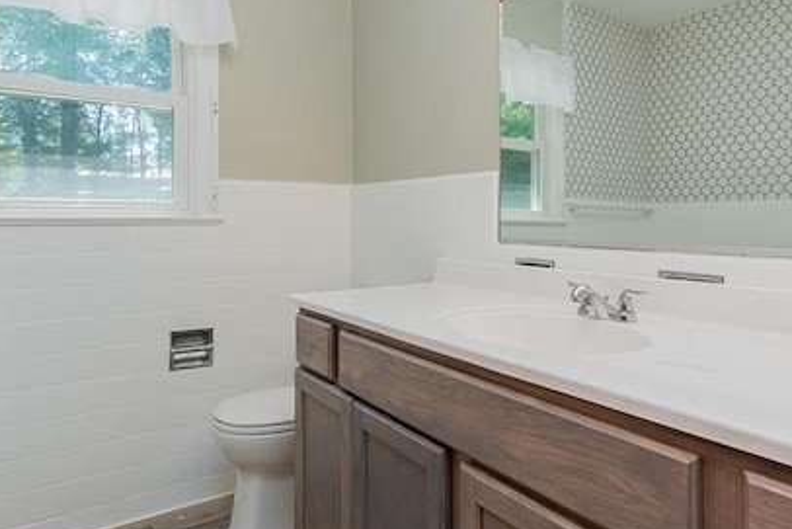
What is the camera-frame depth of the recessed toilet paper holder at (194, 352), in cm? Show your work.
Opposite edges: (168, 350), (214, 350)
Actual size across the line of sight ≈ 17.5 cm
Apparent size = 214 − 168 = 46 px
Focal length ≈ 550 px
Distance = focal length × actual size ÷ apparent size = 550 × 17.5 ÷ 46 = 209.2 cm
